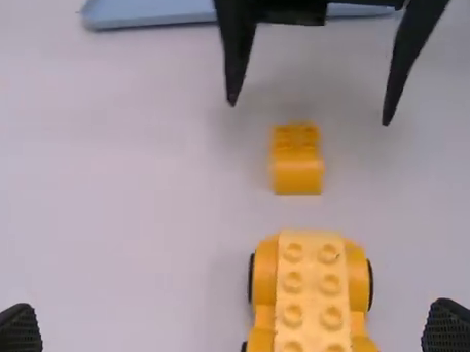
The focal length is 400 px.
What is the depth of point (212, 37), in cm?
43.4
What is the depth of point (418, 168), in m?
0.277
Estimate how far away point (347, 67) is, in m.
0.373
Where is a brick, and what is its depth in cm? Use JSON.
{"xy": [297, 163], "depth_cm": 25.6}
